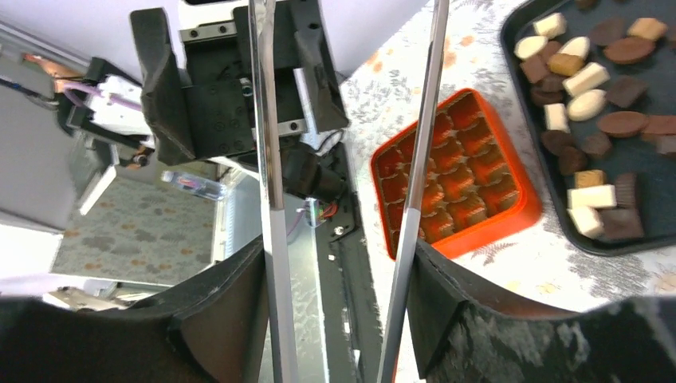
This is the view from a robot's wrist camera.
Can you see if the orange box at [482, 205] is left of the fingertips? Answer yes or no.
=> no
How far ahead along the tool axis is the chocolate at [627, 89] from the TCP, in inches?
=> 8.5 inches
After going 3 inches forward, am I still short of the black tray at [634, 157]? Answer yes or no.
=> yes
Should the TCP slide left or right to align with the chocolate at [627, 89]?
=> right
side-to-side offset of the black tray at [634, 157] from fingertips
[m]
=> 0.287 metres to the right
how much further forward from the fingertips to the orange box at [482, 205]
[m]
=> 0.163 metres
